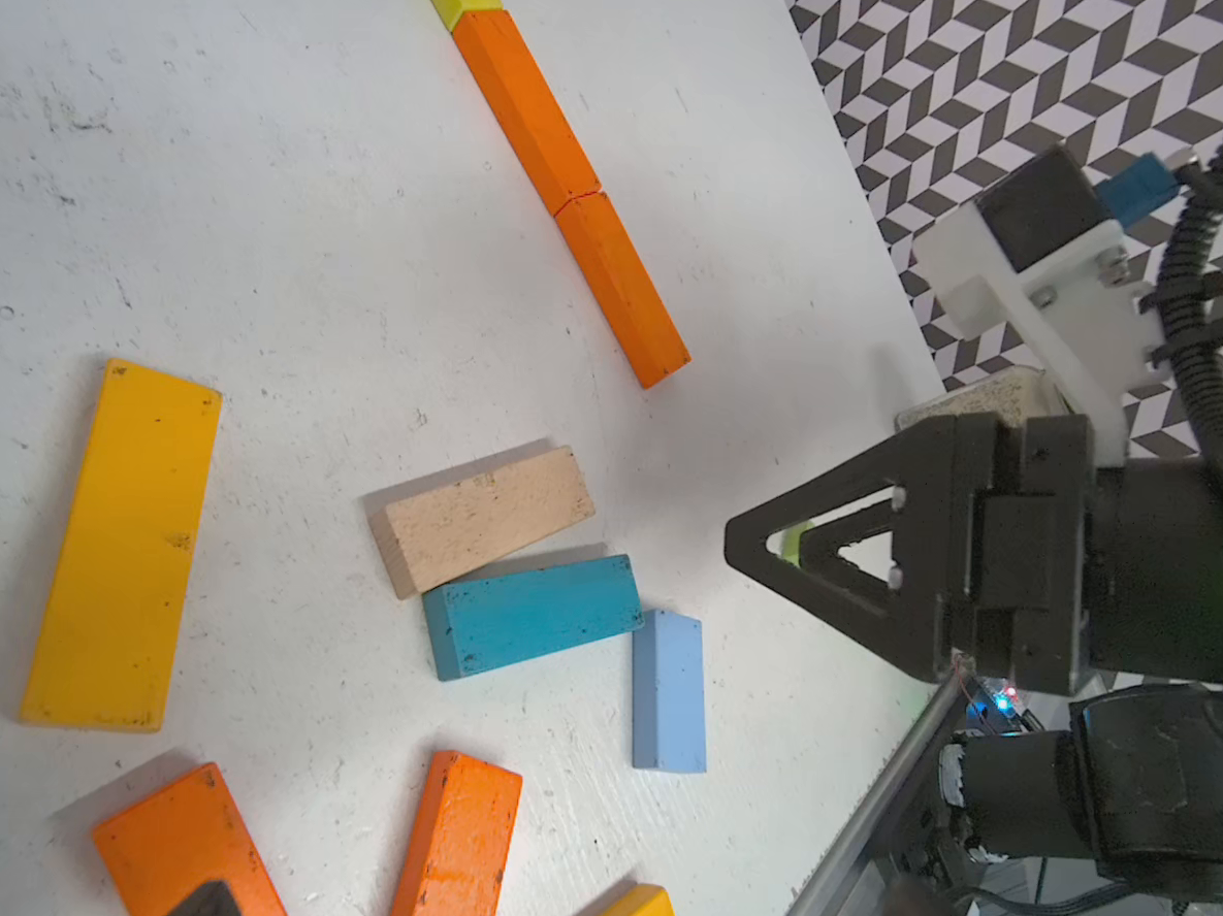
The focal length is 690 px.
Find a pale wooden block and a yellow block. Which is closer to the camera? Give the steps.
Pale wooden block: pixel (460, 525), depth ≈ 24.6 cm
Yellow block: pixel (102, 666), depth ≈ 16.9 cm
Depths: 16.9 < 24.6
Closer: yellow block
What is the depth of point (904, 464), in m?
0.19
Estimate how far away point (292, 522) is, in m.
0.22
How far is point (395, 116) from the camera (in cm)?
29.2
